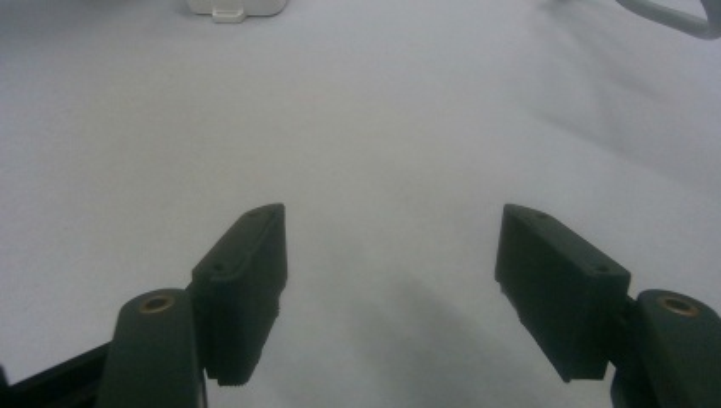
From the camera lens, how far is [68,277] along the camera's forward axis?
0.144 meters

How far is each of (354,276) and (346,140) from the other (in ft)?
0.235

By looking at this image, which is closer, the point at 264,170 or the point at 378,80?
the point at 264,170

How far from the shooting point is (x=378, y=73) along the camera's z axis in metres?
0.213

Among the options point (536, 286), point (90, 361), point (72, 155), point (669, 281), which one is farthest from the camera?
point (72, 155)

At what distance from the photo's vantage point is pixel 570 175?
0.169m

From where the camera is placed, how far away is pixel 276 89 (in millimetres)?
206

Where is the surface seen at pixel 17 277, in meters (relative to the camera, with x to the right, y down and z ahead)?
(-0.135, 0.029, 0.145)

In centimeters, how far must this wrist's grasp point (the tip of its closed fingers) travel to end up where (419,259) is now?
3.9

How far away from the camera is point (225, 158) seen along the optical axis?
17.7 cm

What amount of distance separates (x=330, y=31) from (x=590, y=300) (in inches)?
8.84

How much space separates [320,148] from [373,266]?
6.7 centimetres

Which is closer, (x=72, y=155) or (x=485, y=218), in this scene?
(x=485, y=218)

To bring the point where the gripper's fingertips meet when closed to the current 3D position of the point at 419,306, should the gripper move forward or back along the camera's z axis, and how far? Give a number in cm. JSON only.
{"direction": "forward", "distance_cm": 2.2}

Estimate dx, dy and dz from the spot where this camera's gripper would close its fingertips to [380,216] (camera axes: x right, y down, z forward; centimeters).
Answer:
(0.0, -0.1, 4.4)

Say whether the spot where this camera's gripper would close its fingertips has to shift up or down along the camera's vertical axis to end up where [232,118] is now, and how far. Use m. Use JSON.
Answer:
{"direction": "up", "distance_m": 0.051}

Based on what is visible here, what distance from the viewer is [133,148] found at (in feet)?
0.601

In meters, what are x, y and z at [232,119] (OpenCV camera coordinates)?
(-0.067, -0.044, 0.193)

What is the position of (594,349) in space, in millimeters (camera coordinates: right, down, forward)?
(45, 28, 70)

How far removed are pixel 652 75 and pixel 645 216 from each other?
10.7 centimetres

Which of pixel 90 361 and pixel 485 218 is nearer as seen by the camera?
pixel 90 361

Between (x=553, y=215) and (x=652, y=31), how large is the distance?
178mm

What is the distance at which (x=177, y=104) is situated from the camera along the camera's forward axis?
0.660 feet

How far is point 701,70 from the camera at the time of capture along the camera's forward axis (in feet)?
0.700

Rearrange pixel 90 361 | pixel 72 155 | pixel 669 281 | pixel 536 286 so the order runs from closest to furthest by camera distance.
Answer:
pixel 90 361 < pixel 536 286 < pixel 669 281 < pixel 72 155

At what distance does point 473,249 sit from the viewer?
0.483 feet

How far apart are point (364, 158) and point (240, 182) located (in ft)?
0.191
